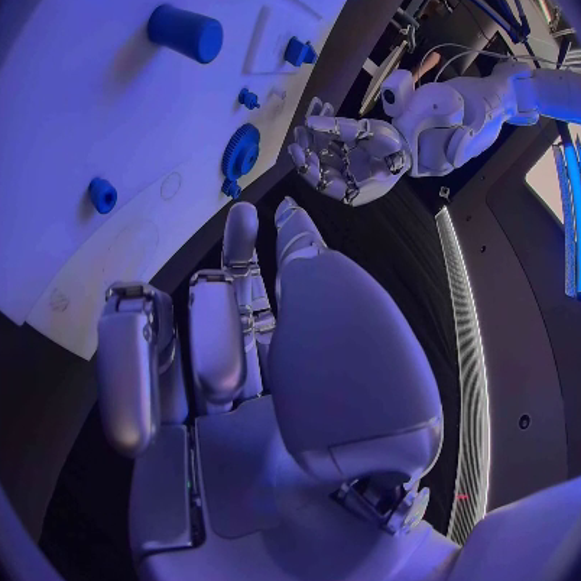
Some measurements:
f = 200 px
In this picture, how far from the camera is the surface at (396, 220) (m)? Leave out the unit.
1.44
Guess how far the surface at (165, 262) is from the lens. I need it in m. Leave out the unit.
0.20
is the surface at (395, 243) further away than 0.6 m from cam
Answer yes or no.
yes
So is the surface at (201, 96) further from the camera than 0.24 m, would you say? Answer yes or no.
no
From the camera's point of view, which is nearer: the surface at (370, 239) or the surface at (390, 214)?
surface at (370, 239)
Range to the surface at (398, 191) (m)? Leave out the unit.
1.74
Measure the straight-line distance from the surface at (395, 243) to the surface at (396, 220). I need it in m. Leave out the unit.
0.28
